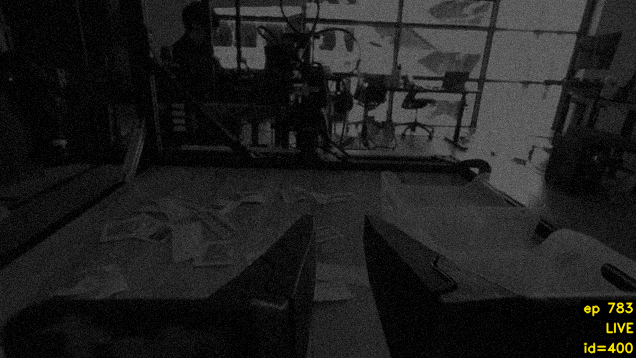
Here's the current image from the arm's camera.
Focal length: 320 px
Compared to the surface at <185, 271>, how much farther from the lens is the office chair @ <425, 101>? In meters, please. 3.65
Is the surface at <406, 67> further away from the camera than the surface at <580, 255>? Yes
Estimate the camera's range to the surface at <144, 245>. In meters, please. 0.43
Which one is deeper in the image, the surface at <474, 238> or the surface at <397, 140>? surface at <397, 140>
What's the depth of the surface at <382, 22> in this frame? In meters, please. 3.91
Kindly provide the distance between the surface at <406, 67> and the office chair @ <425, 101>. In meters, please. 0.50
